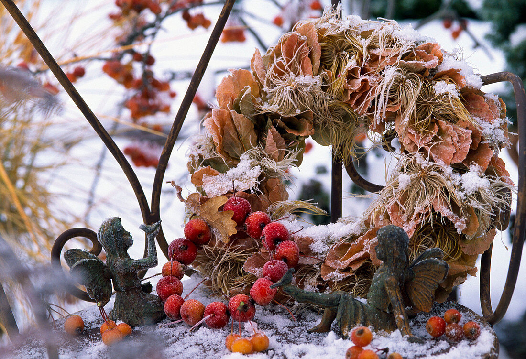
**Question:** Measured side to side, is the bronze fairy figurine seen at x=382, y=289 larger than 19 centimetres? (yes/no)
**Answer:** no

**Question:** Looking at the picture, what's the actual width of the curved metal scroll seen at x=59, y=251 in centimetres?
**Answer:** 6.1 centimetres

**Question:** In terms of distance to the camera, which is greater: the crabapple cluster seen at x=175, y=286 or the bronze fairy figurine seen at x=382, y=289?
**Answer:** the crabapple cluster

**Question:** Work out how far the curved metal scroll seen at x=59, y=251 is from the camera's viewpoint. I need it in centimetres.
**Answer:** 53.7 centimetres

